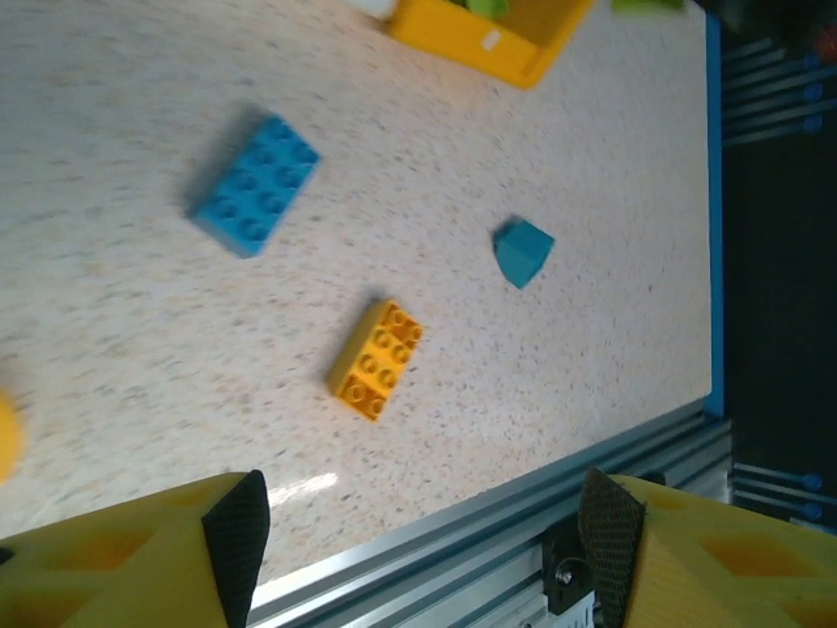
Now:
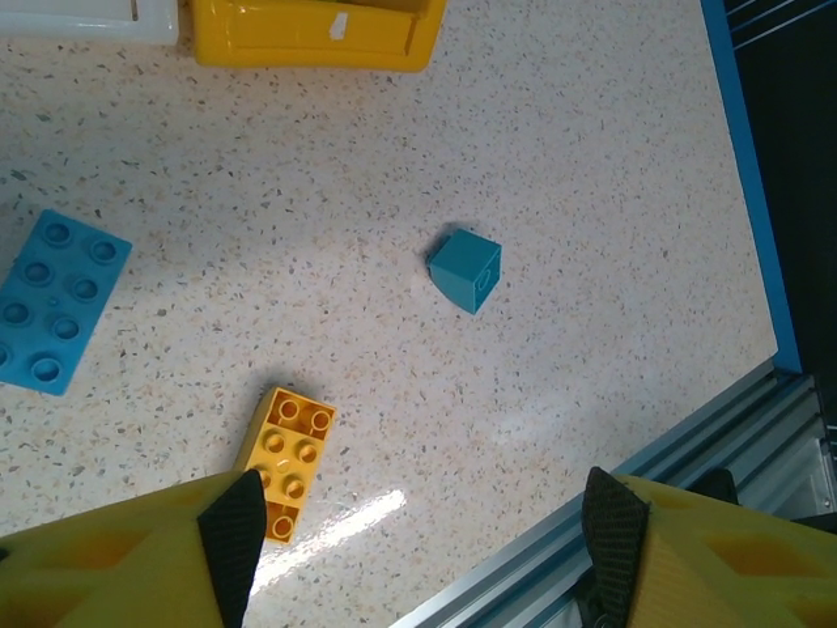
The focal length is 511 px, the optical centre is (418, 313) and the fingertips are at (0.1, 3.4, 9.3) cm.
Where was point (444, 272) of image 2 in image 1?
[511, 249]
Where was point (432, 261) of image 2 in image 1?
[500, 239]
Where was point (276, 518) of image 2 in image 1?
[373, 400]
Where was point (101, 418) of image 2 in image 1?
[261, 287]
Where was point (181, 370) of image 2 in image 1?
[320, 268]
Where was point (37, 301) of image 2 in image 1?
[260, 178]
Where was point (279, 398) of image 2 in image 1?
[391, 307]
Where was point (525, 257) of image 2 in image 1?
[557, 258]
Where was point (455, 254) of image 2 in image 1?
[521, 238]
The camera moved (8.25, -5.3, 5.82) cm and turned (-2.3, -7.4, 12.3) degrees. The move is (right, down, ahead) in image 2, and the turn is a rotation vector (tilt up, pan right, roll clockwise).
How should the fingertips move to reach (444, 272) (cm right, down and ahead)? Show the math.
In image 1: (511, 249)
Lens distortion: small
Without the rotation = (511, 249) rotated by (2.3, 7.4, -12.3) degrees = (563, 200)
Disparity in x = 563 - 444 = 119 px
Pixels from centre = 563 - 418 = 145 px
Depth = (focal length · move right - pixels from centre · move ahead) / disparity = (511 · 8.25 - 145 · 5.82) / 119 = (4215.75 - 843.9) / 119 = 3371.85 / 119 = 28.3 cm
Right of the camera = (x - centre x) · depth / focal length = (444 - 418) · 28.3 / 511 = 1.4 cm
Down from the camera = (y - centre y) · depth / focal length = (272 - 313) · 28.3 / 511 = -2.3 cm
From the fingertips = (right, down, depth) - fingertips = (1.4, -2.3, 28.3) - (0.1, 3.4, 9.3) = (1.3, -5.7, 19.0) cm
Is that point where the fingertips would close? no
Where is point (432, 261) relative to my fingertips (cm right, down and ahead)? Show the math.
In image 1: (500, 239)
Lens distortion: small
Without the rotation = (500, 239) rotated by (2.3, 7.4, -12.3) degrees = (549, 192)
Disparity in x = 549 - 432 = 117 px
Pixels from centre = 549 - 418 = 131 px
Depth = (focal length · move right - pixels from centre · move ahead) / disparity = (511 · 8.25 - 131 · 5.82) / 117 = (4215.75 - 762.42) / 117 = 3453.33 / 117 = 29.5 cm
Right of the camera = (x - centre x) · depth / focal length = (432 - 418) · 29.5 / 511 = 0.8 cm
Down from the camera = (y - centre y) · depth / focal length = (261 - 313) · 29.5 / 511 = -3.0 cm
From the fingertips = (right, down, depth) - fingertips = (0.8, -3.0, 29.5) - (0.1, 3.4, 9.3) = (0.7, -6.4, 20.2) cm
Is that point where the fingertips would close? no
